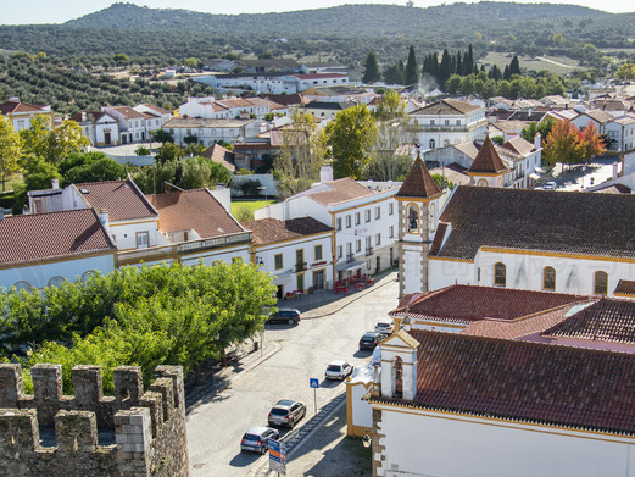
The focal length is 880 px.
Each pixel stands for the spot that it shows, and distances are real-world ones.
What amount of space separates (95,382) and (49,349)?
1653 cm

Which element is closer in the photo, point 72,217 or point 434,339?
point 434,339

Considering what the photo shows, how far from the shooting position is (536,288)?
1660 inches

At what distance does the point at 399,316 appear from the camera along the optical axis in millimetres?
36479

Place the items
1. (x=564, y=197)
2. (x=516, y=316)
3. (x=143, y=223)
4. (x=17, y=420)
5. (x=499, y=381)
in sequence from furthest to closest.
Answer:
1. (x=143, y=223)
2. (x=564, y=197)
3. (x=516, y=316)
4. (x=499, y=381)
5. (x=17, y=420)

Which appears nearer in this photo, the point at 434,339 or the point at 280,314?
the point at 434,339

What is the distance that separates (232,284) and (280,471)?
1228 centimetres

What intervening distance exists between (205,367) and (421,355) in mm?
17593

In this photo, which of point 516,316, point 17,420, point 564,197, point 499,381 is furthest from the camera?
point 564,197

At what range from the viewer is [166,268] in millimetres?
42781

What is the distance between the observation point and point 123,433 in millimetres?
14310

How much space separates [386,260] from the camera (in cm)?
6721

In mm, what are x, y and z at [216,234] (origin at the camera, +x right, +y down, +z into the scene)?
(-6205, -188, 54734)

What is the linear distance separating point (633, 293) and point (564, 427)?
52.1 feet

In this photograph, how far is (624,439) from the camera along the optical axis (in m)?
24.5

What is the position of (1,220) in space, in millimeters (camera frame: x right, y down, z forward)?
(-16747, -925, 47752)

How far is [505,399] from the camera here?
26.4 meters

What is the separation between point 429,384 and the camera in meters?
27.7

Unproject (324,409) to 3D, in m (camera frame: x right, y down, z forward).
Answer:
(0.33, 7.51, 38.38)

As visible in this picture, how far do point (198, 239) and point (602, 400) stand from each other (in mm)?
32643

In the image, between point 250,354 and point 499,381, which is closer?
point 499,381

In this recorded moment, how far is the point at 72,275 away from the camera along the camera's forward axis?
150 feet

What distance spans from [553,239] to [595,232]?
6.34 feet
